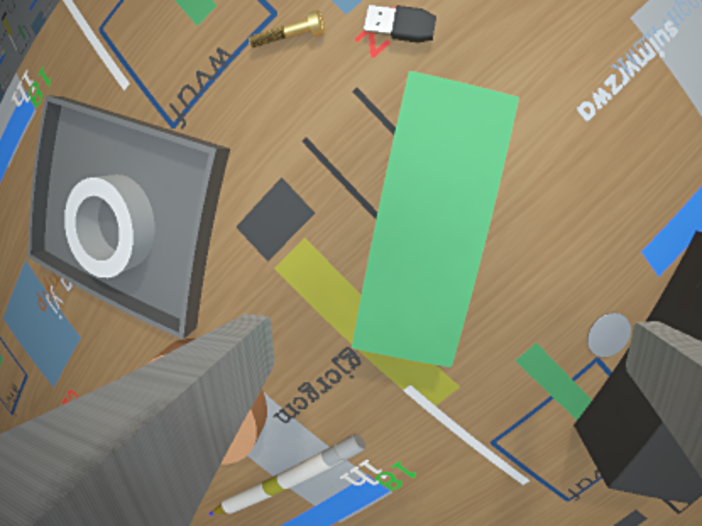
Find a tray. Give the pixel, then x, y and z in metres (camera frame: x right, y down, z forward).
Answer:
(166, 193), at (-0.092, -0.031, 0.194)

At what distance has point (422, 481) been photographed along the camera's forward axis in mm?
222

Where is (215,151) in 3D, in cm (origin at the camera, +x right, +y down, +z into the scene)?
(-6.0, -4.6, 17.2)

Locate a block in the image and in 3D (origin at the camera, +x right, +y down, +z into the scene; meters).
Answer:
[433,219], at (0.029, -0.015, 0.145)

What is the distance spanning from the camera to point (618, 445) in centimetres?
15.6

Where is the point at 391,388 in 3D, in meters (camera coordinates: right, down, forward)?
(0.019, 0.063, 0.206)

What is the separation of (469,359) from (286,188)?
0.12m

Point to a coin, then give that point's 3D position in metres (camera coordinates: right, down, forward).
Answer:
(608,334), at (0.126, 0.039, 0.180)

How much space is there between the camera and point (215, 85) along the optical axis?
17.9cm

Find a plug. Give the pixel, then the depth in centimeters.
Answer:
[401, 22], 15.1 centimeters

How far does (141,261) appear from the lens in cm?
20.3

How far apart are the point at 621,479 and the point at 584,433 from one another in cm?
4.1

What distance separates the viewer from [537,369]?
193 millimetres

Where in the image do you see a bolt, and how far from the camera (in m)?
(290,29), 0.160 m

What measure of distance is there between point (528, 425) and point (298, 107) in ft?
0.65

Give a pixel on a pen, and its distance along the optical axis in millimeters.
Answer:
(293, 476), 221 millimeters

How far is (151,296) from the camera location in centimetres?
21.1

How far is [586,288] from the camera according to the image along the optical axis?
0.584ft

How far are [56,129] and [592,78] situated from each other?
284 mm

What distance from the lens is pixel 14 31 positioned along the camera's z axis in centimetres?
84.7
